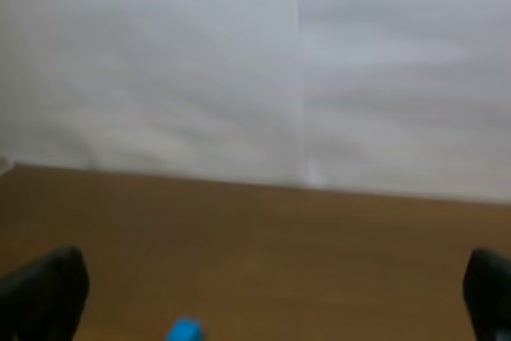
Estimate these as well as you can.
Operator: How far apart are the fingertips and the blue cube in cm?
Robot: approx. 36.0 cm
